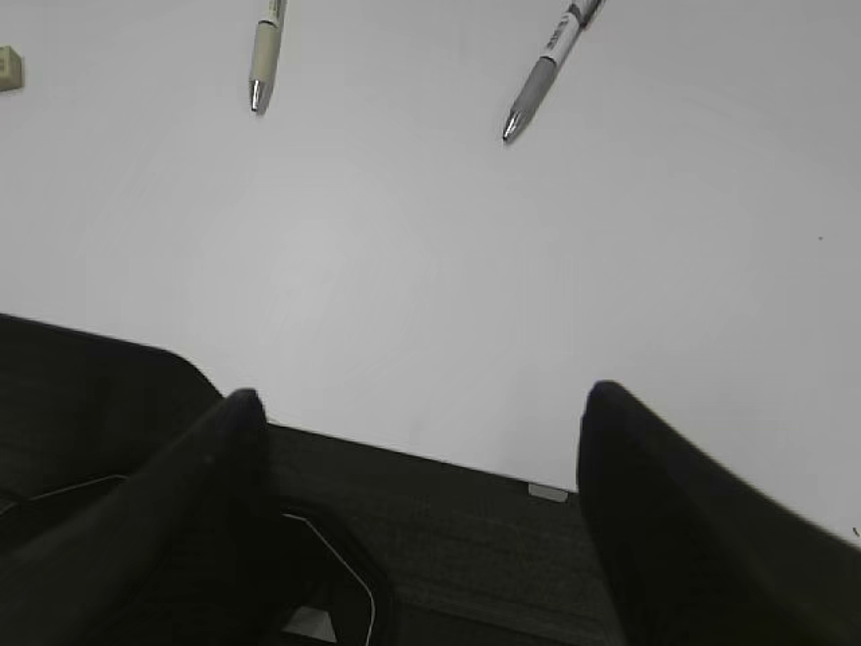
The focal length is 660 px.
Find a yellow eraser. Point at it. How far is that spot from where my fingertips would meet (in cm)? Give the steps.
Where the fingertips would meet: pixel (426, 436), depth ≈ 12.1 cm
Yellow eraser: pixel (10, 61), depth ≈ 36.7 cm
Ahead = object depth − fingertip depth = 36.7 − 12.1 = 24.6 cm
Right of the fingertips ≈ -23.3 cm
Down from the fingertips ≈ -15.7 cm
Distance = √(ahead² + right² + down²) = √(24.6² + (-23.3)² + (-15.7)²) = 37.3 cm
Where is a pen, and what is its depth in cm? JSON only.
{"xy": [525, 113], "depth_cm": 36.6}
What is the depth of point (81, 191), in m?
0.359
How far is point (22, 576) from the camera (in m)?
0.066
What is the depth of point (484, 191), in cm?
36.1
